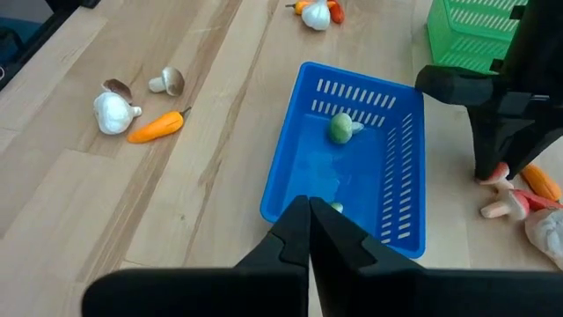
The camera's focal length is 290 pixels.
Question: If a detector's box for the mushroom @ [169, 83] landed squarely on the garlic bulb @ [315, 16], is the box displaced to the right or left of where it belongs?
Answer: right

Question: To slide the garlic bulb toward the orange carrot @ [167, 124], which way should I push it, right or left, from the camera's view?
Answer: left

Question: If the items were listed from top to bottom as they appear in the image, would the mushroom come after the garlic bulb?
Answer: yes

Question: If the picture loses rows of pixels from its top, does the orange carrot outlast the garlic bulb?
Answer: yes

